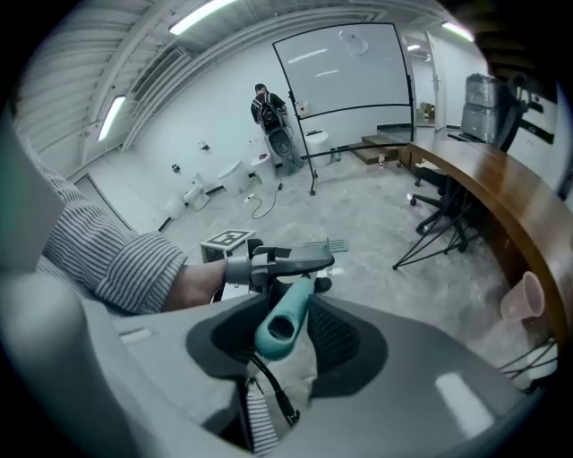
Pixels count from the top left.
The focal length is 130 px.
From where the picture was taken, the point at [343, 123] is about 2.12 meters away.
From where the picture was taken, the point at [322, 162] is about 2.12 meters away.
From the lens, the point at [405, 171] is about 1.36 meters away.
In the comparison between the point at [286, 230] and the point at [238, 123], the closer to the camera is the point at [286, 230].
The distance from the camera to the point at [199, 147] is 2.47 meters.
